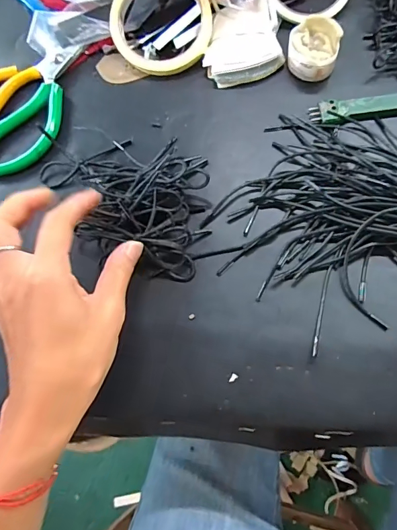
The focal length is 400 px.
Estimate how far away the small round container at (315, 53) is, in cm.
36.4
